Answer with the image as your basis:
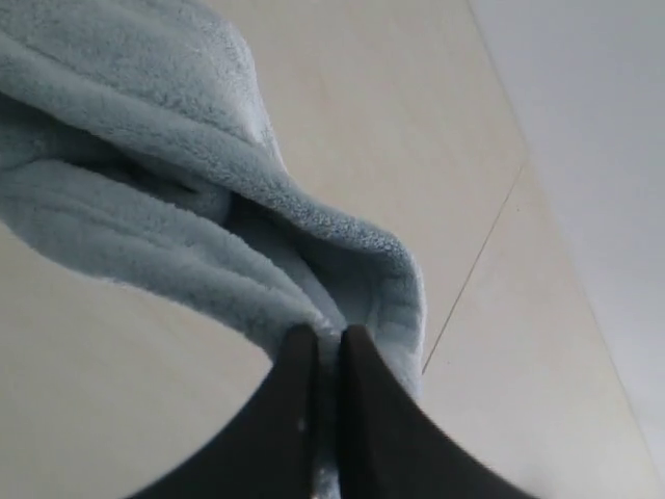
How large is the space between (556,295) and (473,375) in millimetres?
242

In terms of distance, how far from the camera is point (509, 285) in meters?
0.673

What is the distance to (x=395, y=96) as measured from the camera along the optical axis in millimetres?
495

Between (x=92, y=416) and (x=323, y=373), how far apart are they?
262 millimetres

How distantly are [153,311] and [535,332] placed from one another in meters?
0.575

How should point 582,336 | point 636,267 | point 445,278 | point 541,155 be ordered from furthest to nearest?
point 582,336 > point 636,267 > point 541,155 > point 445,278

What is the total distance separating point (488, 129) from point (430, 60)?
134 millimetres

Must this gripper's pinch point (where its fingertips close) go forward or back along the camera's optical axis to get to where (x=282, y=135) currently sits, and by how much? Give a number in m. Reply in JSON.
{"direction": "forward", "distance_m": 0.281}

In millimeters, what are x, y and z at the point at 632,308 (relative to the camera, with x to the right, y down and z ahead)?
(492, 130, 845)

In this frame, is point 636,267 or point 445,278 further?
point 636,267

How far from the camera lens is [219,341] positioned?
0.369 metres

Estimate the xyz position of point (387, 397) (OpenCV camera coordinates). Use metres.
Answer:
(0.009, 0.028, 0.086)

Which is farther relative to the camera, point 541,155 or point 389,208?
point 541,155

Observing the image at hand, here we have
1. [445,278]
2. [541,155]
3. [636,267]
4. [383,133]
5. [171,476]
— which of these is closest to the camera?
[171,476]

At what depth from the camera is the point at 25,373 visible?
0.287 meters

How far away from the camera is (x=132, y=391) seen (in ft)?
1.076

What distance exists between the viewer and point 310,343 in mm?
105

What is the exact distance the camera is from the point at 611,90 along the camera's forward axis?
0.573 metres

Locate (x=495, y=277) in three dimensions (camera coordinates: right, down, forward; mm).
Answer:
(207, 61, 646)

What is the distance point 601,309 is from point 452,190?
1.606 ft

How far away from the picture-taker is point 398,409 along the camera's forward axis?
0.082m

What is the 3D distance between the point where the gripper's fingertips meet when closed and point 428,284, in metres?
0.441

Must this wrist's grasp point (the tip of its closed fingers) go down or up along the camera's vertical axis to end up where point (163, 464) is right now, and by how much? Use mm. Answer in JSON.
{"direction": "down", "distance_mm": 125}

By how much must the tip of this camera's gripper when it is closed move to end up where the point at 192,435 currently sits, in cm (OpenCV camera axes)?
(-9.5, 11.1, 23.8)

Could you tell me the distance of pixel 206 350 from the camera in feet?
1.188

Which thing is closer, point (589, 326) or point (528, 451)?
point (528, 451)

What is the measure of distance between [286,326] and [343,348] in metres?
0.016
